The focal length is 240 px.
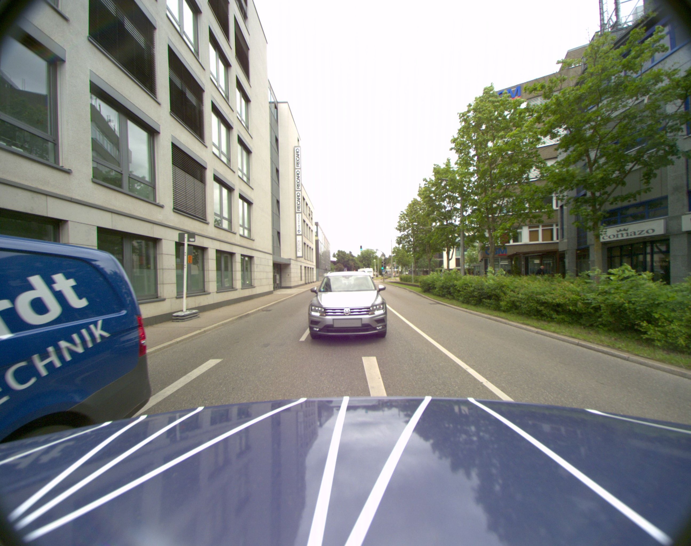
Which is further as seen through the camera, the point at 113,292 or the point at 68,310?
the point at 113,292

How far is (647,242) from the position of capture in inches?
567

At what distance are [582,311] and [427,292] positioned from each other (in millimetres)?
12410

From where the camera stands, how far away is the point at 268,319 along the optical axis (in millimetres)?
9686

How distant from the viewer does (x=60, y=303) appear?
173 cm

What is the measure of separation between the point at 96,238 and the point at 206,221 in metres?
4.79

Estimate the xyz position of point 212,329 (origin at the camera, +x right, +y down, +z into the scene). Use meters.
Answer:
(-4.25, 1.70, 7.64)

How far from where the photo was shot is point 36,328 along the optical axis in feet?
5.12

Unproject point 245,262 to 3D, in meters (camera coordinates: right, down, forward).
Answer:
(-6.29, -0.80, 15.01)

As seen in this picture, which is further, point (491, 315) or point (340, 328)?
point (491, 315)

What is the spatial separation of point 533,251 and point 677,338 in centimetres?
2608

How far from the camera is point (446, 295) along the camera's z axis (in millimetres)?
13672

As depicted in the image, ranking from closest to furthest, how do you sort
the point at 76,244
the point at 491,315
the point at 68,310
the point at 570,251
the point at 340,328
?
the point at 68,310, the point at 340,328, the point at 76,244, the point at 491,315, the point at 570,251

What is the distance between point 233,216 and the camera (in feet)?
44.0

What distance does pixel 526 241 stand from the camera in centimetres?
2589

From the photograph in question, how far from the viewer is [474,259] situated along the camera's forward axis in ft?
167

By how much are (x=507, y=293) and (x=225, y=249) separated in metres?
12.4

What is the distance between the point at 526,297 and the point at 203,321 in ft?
35.8

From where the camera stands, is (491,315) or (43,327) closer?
(43,327)

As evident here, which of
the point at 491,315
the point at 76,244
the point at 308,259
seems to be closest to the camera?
the point at 76,244

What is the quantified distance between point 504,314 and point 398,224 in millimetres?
34239

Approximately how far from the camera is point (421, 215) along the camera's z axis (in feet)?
115

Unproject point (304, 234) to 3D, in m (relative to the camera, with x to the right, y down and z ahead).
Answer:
(-6.11, -5.93, 35.06)
